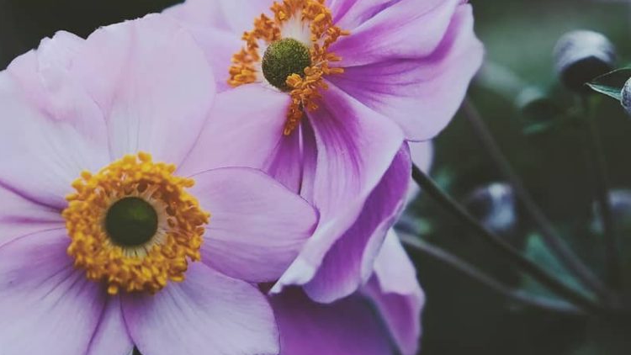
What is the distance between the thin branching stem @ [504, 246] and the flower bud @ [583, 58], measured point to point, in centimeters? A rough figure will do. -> About 3 cm.
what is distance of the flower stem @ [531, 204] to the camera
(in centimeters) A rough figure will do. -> About 27 cm.
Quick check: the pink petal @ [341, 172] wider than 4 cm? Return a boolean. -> False
